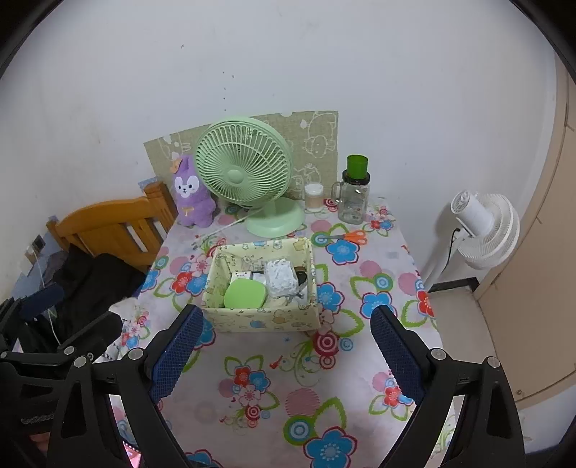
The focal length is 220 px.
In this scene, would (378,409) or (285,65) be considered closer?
(378,409)

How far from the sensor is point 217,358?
37.4 centimetres

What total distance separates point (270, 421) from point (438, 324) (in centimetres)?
120.7

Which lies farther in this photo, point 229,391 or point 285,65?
point 285,65

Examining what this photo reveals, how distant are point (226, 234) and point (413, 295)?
1.676 feet

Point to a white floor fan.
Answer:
(482, 230)

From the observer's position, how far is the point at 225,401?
31.1cm

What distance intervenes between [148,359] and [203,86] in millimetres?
626

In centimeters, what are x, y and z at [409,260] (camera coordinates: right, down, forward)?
(30.3, 3.5, 48.6)

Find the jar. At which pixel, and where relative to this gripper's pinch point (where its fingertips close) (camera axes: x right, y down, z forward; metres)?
(355,194), offset (0.172, -0.166, 0.399)

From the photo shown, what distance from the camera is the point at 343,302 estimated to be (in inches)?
17.08

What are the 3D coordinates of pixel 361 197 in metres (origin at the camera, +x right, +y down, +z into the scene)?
(0.189, -0.124, 0.528)

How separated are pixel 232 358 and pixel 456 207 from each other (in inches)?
30.12

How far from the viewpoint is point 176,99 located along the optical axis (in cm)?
46.2

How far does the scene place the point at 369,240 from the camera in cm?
54.8

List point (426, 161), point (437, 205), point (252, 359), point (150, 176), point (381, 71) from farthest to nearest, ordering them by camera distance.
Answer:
point (437, 205), point (150, 176), point (426, 161), point (381, 71), point (252, 359)

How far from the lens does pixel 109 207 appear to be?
66.3 cm

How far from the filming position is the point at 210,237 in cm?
62.2

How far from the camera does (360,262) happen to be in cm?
50.2
